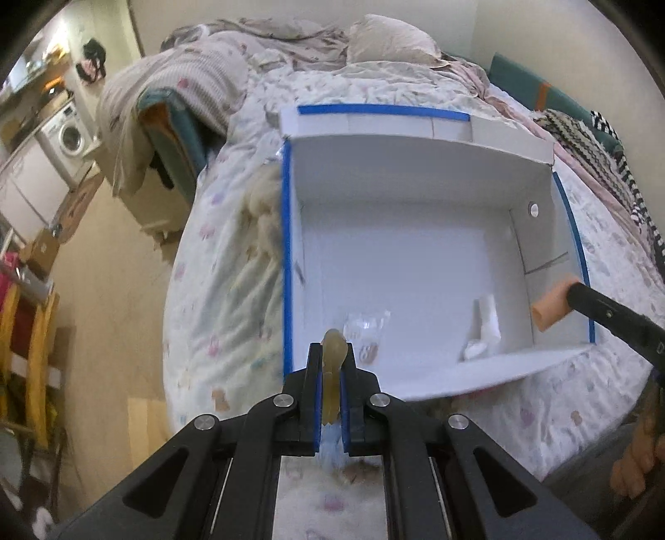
Would you say the point @ x=264, y=207 is behind the spot at pixel x=408, y=131, depth-wise, from the camera's view? Return a boolean. Answer: False
What's the depth of the bed @ x=224, y=291 in this frame? I need it in m. Digits only. Answer: 0.315
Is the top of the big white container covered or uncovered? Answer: It is uncovered, so its inside can be seen.
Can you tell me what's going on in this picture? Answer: A dark gripper reaches over a white, blue-edged box holding a few small items on a bed with patterned bedding, with a washing machine in the background at the left.
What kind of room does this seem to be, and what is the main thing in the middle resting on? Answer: It looks like a lived-in home, and a white box with blue edging is resting on a bed.
Distance between the point @ x=264, y=207 and the bed @ x=224, y=291 please
I need it in m. Digits only. Answer: 0.120
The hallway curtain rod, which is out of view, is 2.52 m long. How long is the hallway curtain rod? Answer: 2.52 m
